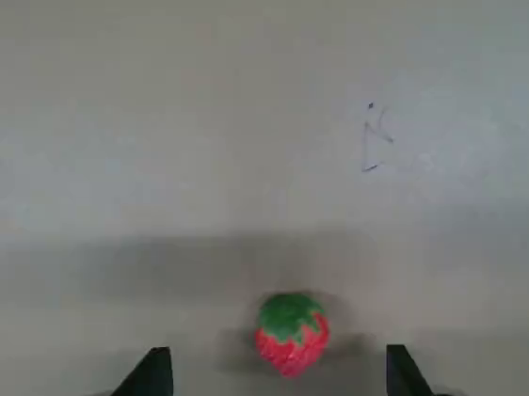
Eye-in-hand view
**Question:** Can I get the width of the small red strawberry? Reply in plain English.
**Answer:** A gripper closing on the small red strawberry needs an opening of about 3.3 cm.

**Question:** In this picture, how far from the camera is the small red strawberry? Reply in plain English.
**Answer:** From where the picture was taken, the small red strawberry is about 15.0 cm away.

